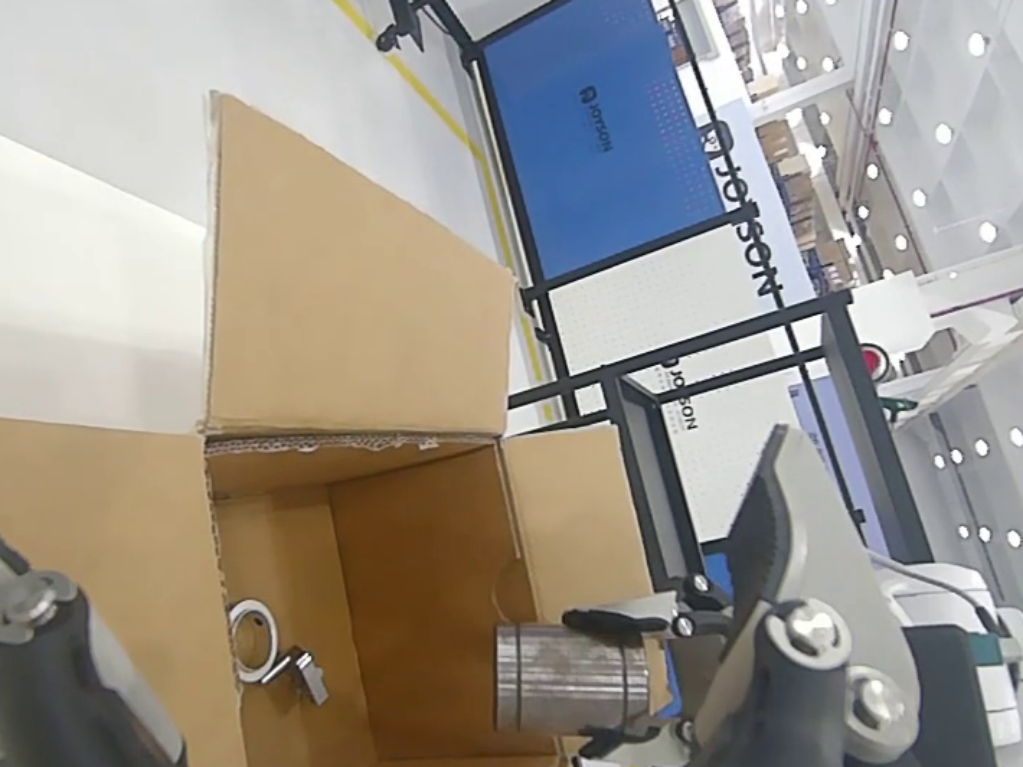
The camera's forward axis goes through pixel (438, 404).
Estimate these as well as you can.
Question: Give the position of the metal cylinder in the camera frame (x right, y down, z forward), in inches.
Answer: [2.1, 4.8, 12.2]

